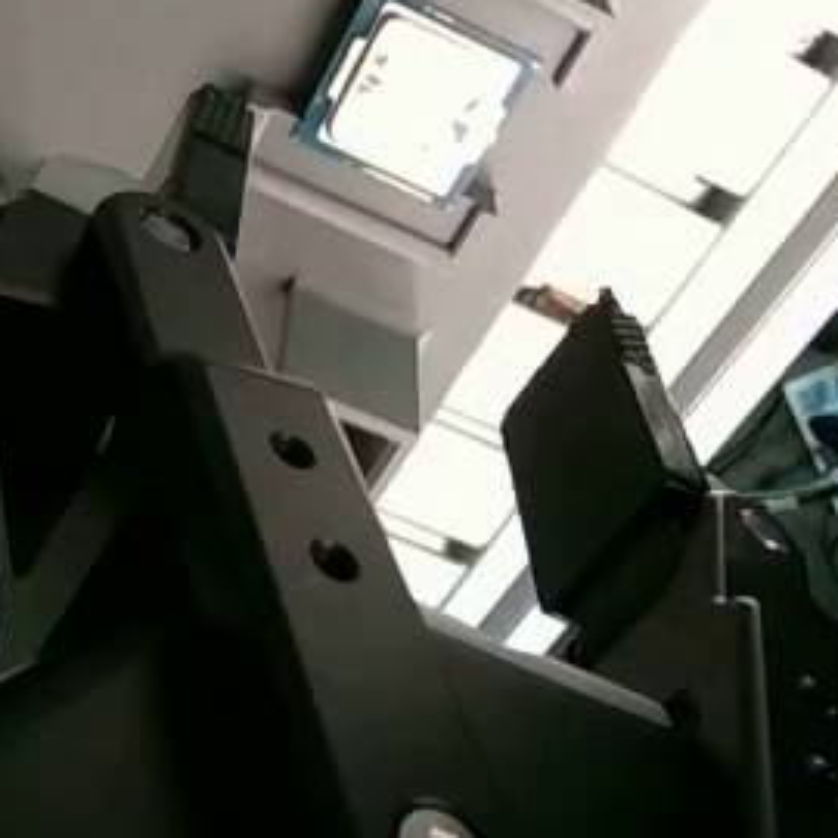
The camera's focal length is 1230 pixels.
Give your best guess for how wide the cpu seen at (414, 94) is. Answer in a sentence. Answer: The span of the cpu seen at (414, 94) from edge to edge is 3.6 centimeters.
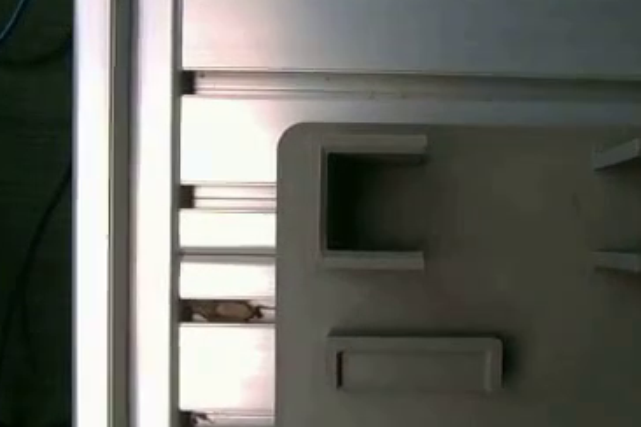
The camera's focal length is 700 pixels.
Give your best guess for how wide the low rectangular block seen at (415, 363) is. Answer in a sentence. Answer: The span of the low rectangular block seen at (415, 363) from edge to edge is 1.8 centimeters.
